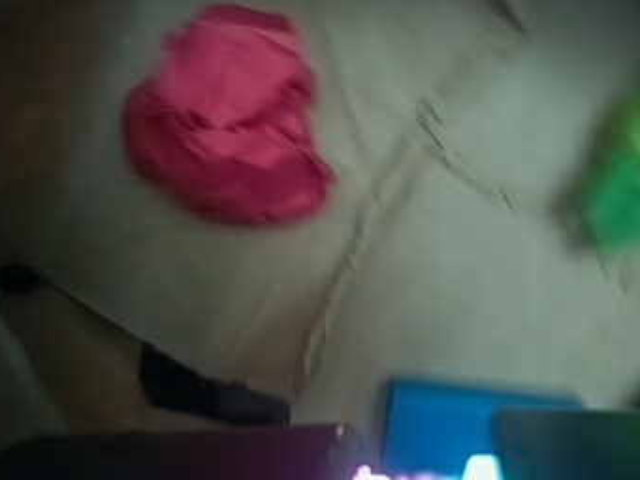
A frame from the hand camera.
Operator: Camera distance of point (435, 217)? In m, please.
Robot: 0.186 m from the camera.
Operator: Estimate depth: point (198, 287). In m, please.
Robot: Roughly 0.191 m.
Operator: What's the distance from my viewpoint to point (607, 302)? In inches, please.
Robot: About 7.2 in.
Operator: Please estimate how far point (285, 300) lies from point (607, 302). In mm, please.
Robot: Around 99 mm, point to point.
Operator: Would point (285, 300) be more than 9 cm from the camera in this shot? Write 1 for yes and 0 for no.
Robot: 1
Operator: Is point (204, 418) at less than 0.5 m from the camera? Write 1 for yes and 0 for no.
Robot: 1
